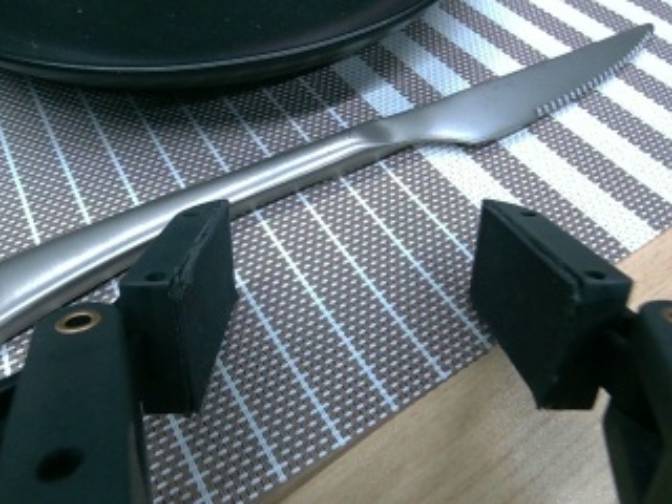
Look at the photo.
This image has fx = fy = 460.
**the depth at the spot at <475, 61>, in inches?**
6.2 in

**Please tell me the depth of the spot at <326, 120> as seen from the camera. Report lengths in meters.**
0.140 m

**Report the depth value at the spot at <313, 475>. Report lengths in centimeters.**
8.5 cm

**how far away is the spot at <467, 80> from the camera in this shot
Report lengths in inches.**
6.0 in

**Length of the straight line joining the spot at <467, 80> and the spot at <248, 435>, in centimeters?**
12.8 cm

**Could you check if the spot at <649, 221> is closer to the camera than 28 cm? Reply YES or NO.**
YES

